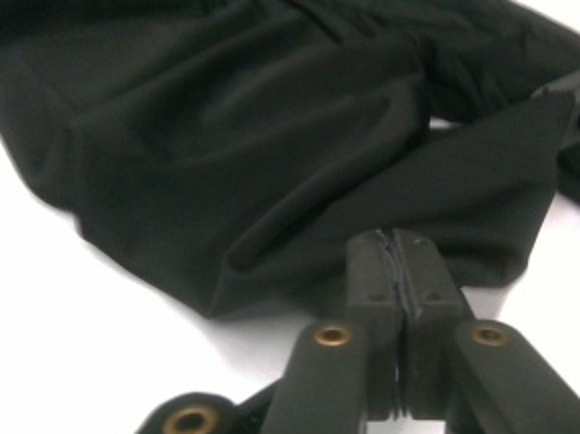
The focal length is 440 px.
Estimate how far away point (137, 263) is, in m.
0.154
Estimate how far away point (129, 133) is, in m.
0.170
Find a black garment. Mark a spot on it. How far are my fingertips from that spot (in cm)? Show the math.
Where the fingertips would meet: pixel (381, 269), depth ≈ 11.4 cm
Black garment: pixel (213, 123), depth ≈ 19.3 cm
Ahead = object depth - fingertip depth = 19.3 - 11.4 = 7.9 cm
Right of the fingertips ≈ -6.8 cm
Down from the fingertips ≈ -6.0 cm
Total distance = √(ahead² + right² + down²) = √(7.9² + (-6.8)² + (-6.0)²) = 12.0 cm
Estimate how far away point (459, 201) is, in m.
0.149
